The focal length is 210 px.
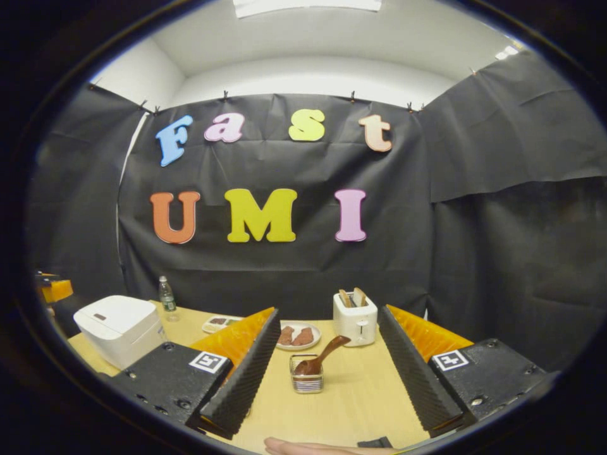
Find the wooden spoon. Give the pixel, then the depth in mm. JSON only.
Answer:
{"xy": [324, 356], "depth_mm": 374}

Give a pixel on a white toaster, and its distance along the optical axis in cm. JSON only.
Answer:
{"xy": [355, 318], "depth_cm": 56.6}

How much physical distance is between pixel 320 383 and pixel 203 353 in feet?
1.51

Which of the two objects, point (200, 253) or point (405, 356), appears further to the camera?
point (200, 253)

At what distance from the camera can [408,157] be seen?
1026 millimetres

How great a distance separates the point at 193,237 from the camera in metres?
0.94

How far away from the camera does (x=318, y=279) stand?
1.03 meters

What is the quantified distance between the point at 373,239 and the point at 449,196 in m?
0.49

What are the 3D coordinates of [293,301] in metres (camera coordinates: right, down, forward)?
(-0.059, 0.444, 1.024)

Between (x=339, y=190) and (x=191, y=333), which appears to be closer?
(x=191, y=333)

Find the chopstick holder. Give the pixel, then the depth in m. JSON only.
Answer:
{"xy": [306, 380], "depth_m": 0.344}

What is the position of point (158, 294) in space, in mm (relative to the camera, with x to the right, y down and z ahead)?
(-826, 411, 858)

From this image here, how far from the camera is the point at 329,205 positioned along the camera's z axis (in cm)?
104.6

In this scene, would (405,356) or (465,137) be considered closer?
(405,356)

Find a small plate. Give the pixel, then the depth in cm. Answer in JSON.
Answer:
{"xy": [298, 329], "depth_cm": 71.6}

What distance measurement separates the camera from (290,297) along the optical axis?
1.02m

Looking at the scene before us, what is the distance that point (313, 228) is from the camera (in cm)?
103.9

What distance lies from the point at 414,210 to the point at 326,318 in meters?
0.84

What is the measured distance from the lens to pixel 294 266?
40.74 inches

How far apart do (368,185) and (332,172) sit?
0.20 metres

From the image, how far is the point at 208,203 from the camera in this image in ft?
3.14
